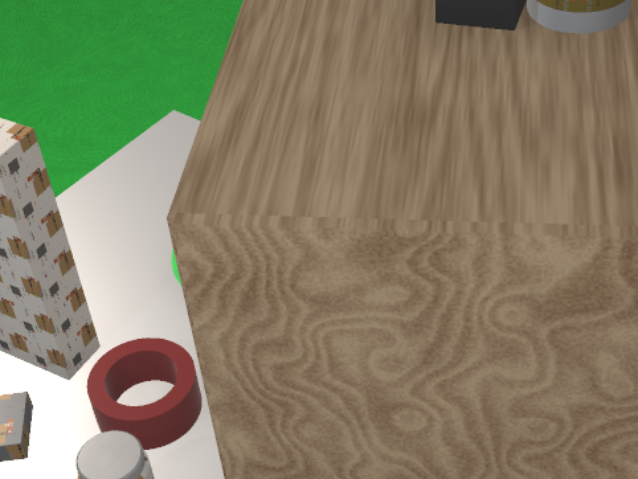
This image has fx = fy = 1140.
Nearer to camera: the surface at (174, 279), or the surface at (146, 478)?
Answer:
surface at (146, 478)
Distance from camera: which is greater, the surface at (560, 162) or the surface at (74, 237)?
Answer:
surface at (74, 237)
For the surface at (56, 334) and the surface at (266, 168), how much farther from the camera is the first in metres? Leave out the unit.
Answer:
0.552
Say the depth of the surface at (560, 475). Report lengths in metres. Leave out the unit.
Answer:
0.718
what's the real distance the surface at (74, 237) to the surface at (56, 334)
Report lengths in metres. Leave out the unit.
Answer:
0.249
